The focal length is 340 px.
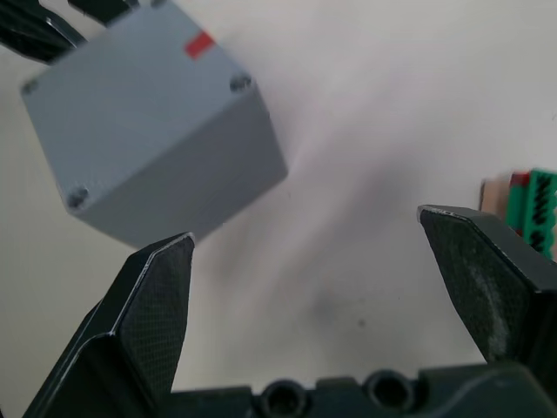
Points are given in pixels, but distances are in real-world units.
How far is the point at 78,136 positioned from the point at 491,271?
0.405 feet

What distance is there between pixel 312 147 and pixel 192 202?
6.4 cm

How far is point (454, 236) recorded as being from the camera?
0.273 feet

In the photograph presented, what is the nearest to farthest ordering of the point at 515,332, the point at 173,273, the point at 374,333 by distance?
the point at 515,332
the point at 173,273
the point at 374,333

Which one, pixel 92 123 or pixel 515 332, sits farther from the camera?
pixel 92 123

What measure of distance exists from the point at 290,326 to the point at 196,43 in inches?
4.29

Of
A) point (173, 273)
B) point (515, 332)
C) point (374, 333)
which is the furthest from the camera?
point (374, 333)

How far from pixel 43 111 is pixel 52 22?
55 millimetres

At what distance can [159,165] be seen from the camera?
4.13 inches

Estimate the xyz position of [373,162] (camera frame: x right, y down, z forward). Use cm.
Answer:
(4.2, -2.0, 15.3)

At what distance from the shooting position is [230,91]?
0.107 metres

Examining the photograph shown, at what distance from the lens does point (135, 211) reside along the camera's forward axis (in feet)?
0.372

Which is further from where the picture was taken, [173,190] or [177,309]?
[173,190]

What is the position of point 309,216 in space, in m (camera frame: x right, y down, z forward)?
(0.013, 0.004, 0.148)

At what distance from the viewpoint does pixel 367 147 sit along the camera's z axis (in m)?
0.156

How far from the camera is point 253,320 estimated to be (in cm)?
13.2

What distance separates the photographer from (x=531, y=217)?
0.120m

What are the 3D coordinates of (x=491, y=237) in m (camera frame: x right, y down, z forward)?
(0.044, 0.006, 0.071)

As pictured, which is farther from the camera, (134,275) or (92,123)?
(92,123)

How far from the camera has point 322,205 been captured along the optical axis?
0.149m

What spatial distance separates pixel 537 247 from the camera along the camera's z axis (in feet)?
0.383

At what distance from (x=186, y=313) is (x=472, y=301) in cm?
7.1

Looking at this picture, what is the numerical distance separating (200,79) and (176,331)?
78 mm
